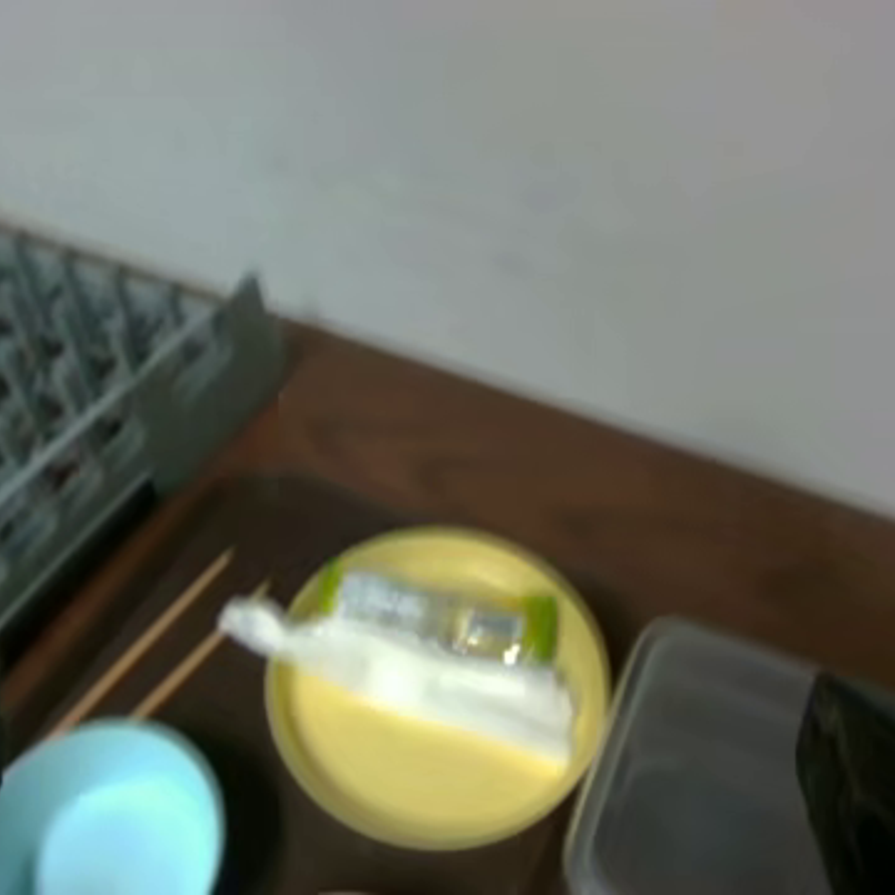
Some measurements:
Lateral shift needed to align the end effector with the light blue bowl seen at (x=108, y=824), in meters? 0.14 m to the left
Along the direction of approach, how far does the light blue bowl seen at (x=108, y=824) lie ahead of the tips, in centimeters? around 22 cm
